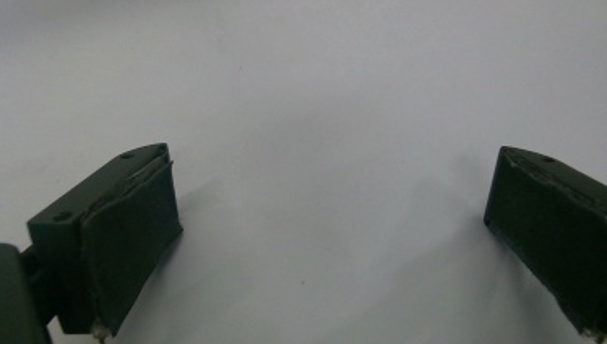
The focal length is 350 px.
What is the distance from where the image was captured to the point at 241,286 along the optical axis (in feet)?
0.296

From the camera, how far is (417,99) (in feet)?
0.419

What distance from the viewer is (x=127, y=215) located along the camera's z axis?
0.228 ft

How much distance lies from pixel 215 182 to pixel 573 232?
8.9 centimetres

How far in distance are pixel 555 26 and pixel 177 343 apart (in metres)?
0.191

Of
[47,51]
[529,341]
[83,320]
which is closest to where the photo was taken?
[83,320]

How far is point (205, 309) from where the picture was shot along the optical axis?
88 millimetres

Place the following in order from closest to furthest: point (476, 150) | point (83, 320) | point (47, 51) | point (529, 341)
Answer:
point (83, 320), point (529, 341), point (476, 150), point (47, 51)

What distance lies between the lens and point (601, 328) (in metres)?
0.062

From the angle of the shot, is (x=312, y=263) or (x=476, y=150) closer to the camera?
(x=312, y=263)

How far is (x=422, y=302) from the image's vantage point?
0.290ft

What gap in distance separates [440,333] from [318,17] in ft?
0.428

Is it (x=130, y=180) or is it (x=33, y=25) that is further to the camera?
(x=33, y=25)

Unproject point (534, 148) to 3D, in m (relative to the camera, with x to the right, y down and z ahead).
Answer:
(0.078, -0.008, 0.117)

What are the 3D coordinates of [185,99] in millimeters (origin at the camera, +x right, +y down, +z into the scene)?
(-42, -26, 126)

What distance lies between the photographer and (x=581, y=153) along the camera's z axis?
11.6 centimetres

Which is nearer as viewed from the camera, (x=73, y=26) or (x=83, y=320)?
(x=83, y=320)

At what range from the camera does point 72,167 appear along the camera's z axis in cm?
11.0

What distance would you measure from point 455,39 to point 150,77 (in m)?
0.124

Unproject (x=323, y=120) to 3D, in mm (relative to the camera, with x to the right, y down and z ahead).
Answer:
(7, -18, 121)

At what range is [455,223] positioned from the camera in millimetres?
101

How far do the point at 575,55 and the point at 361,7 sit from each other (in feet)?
0.303

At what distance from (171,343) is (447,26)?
6.16 inches
